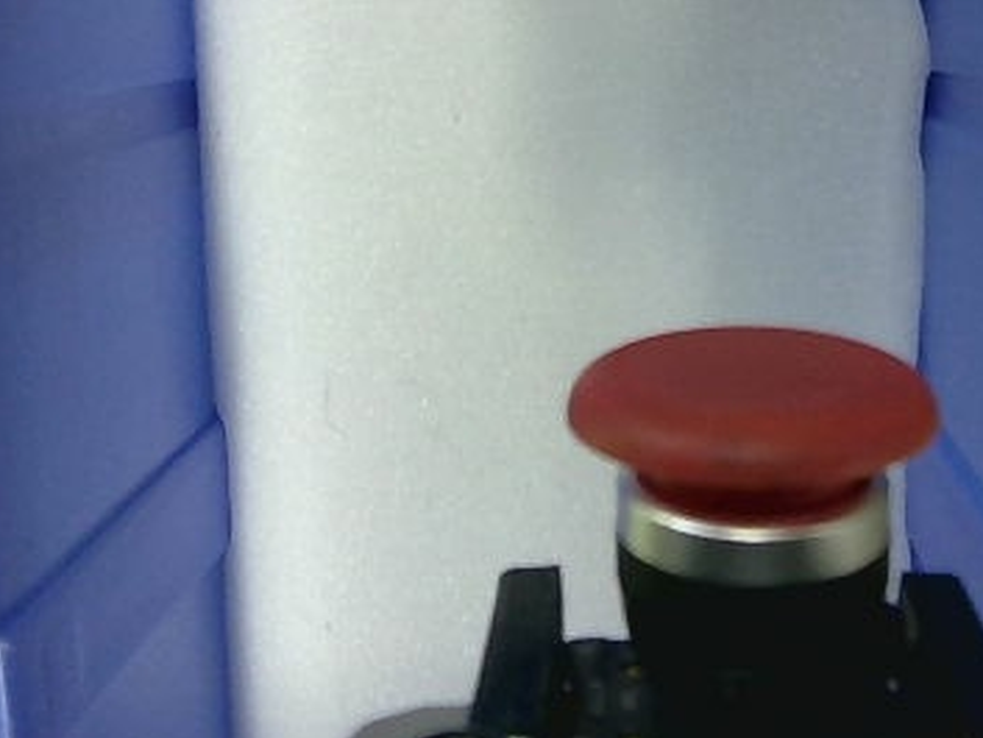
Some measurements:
Query: After a horizontal flip of the image, would the red button at (736, 424) sit on the left side of the white foam?
[A] no
[B] yes
Result: [B] yes
Query: To hide the red button at (736, 424), which half of the photo should you cover, the right or left?
[A] left
[B] right
Result: [B] right
Query: Cutting away the image from the top down, is the white foam gone before the red button at (736, 424)?
[A] no
[B] yes
Result: [B] yes
Query: Measuring in pixels up from the bottom edge of the photo, is the white foam at a greater height than the red button at (736, 424)?
[A] no
[B] yes
Result: [B] yes
